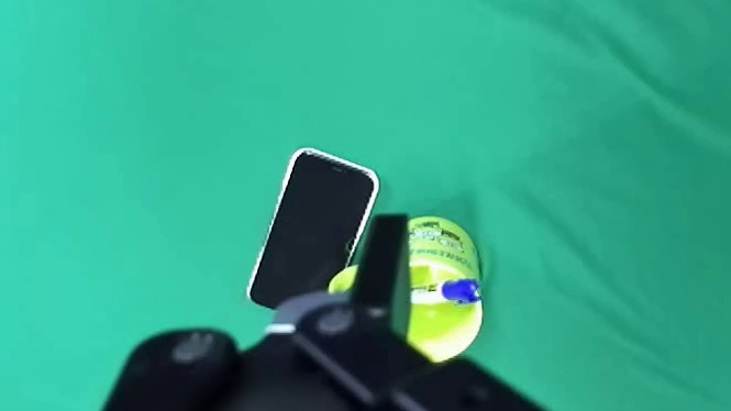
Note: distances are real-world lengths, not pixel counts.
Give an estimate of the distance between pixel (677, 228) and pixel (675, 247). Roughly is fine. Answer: 2 cm
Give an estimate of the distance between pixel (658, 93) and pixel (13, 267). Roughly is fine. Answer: 57 cm
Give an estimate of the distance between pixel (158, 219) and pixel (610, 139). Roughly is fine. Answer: 39 cm
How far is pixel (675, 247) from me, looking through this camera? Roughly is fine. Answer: 67 cm
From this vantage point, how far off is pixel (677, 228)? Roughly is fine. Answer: 66 cm
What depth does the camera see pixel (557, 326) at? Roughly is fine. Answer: 71 cm
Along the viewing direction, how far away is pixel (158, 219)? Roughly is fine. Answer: 72 cm
